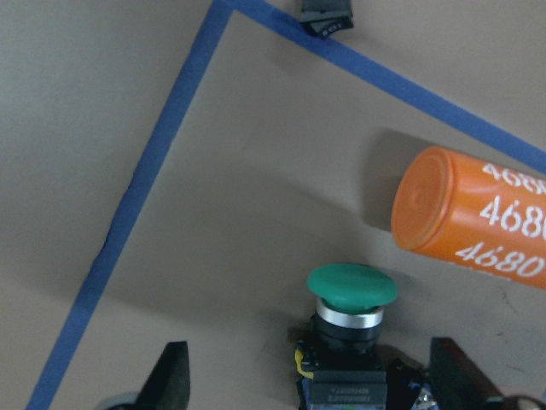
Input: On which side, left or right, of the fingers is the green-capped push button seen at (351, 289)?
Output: I'd say right.
